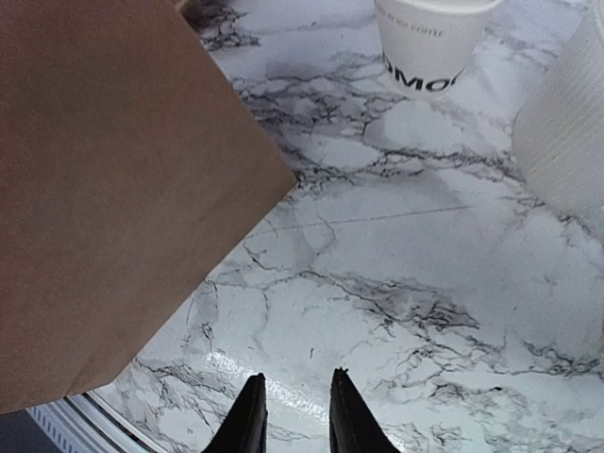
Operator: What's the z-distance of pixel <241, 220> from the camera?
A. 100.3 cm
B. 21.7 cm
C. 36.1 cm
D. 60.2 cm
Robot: B.
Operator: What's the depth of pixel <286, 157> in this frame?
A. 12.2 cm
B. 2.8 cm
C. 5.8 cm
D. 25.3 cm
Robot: D.
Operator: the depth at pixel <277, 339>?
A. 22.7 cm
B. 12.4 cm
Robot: A.
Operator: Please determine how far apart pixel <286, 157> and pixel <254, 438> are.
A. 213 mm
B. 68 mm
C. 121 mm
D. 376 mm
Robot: A.
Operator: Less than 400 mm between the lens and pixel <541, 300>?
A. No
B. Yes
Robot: B.
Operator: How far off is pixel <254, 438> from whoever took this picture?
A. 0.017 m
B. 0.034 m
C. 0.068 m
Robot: C.
